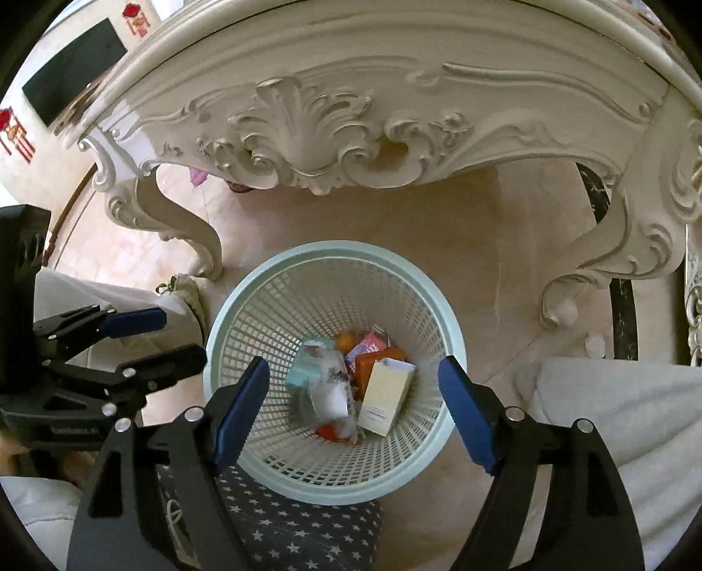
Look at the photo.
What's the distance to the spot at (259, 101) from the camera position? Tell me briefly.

Relative to the camera, the spot at (259, 101) sits at a depth of 156 millimetres.

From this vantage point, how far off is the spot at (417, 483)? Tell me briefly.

The camera is separated from the spot at (417, 483) by 343 millimetres.

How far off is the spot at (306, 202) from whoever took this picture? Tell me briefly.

Seen from the camera, the spot at (306, 202) lies at a depth of 612 millimetres.

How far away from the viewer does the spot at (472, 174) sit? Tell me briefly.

The spot at (472, 174) has a depth from the camera of 565 millimetres.

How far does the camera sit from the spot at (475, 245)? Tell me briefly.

From where the picture was taken, the spot at (475, 245) is about 493 millimetres away.

